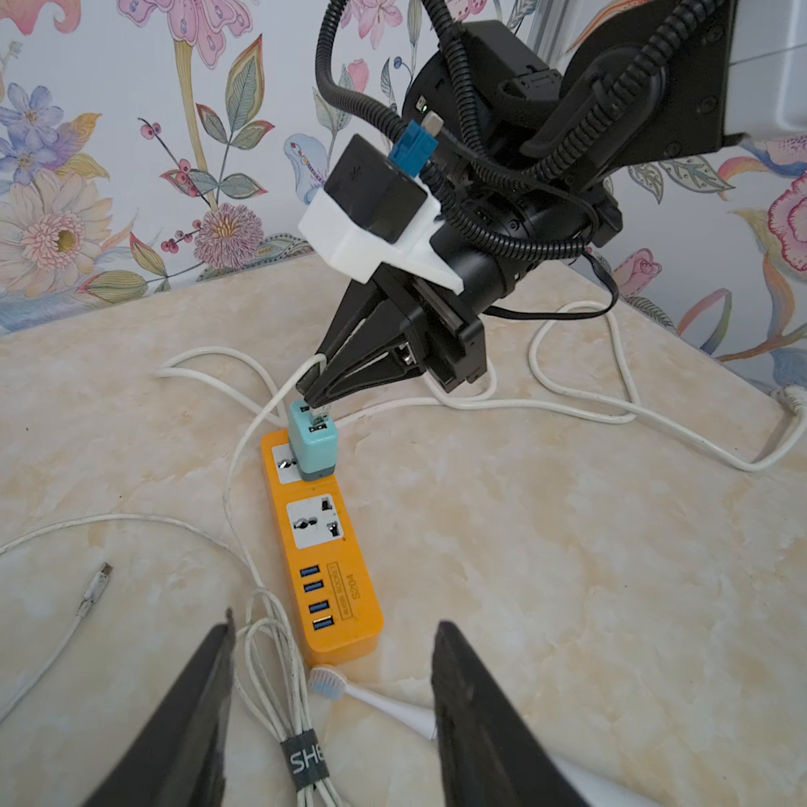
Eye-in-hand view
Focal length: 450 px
Q: With fingertips that can travel 9 centimetres in a straight line, would the gripper manage to reach the teal charger block seen at x=313, y=438? Write 1 for yes and 0 for no.
A: 0
Q: Direction in the image for moving the teal charger block seen at x=313, y=438 to the orange power strip seen at x=339, y=615? Answer up or down.
A: Down
Q: Up or down in the image: which way must the toothbrush seen at x=326, y=687 move to reach the teal charger block seen at x=313, y=438?
A: Up
Q: Would the gripper's fingertips pass the toothbrush seen at x=326, y=687 on a forward move of 20 centimetres? Write 1 for yes and 0 for no.
A: 1
